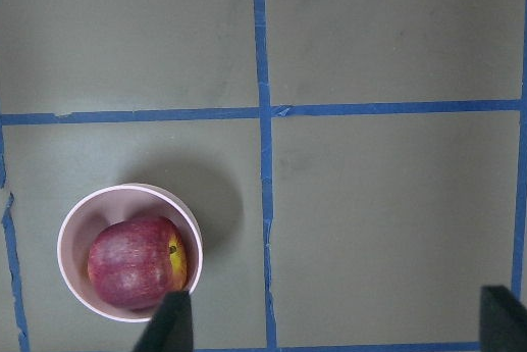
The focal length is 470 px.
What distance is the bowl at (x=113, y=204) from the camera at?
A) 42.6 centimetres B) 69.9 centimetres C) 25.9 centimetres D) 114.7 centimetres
A
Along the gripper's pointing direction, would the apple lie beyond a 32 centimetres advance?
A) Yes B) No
B
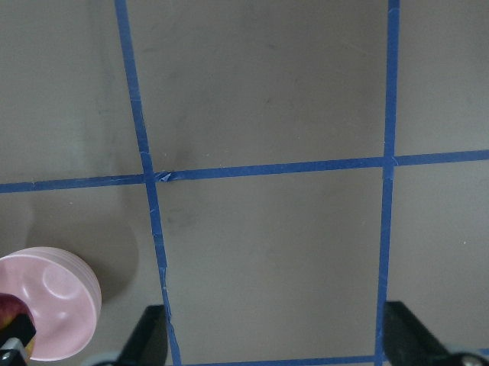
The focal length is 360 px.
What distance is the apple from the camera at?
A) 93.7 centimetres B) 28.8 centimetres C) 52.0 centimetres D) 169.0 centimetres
B
